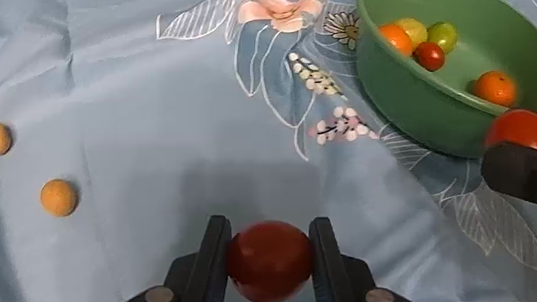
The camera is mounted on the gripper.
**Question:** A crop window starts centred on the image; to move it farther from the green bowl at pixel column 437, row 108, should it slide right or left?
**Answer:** left

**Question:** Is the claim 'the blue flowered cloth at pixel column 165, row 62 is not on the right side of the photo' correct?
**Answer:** yes

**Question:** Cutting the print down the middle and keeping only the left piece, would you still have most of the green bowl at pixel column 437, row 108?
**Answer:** no

